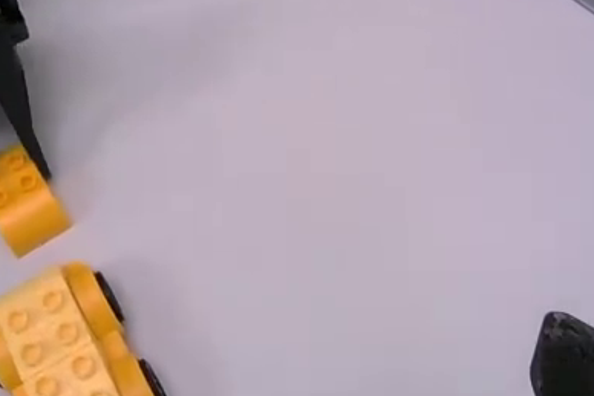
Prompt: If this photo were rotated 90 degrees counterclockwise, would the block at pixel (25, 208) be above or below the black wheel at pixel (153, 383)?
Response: Below

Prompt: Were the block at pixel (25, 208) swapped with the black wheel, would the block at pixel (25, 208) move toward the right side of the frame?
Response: Yes

